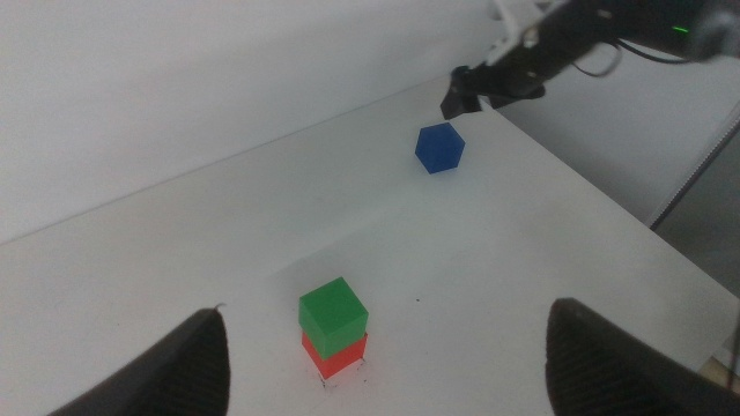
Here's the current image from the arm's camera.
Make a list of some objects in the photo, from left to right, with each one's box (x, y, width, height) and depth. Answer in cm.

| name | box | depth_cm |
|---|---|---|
| green cube | [299, 277, 70, 82] | 49.8 |
| red cube | [302, 333, 66, 46] | 54.6 |

